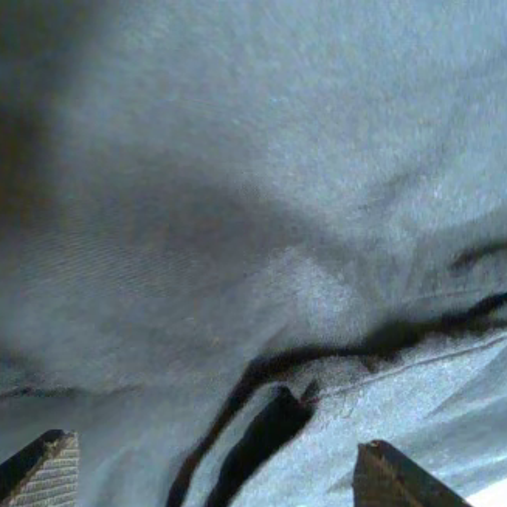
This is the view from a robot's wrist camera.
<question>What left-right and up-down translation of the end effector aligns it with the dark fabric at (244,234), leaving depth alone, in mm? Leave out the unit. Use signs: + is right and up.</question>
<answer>+7, +27</answer>
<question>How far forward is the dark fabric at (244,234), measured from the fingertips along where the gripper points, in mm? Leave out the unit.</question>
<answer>48</answer>
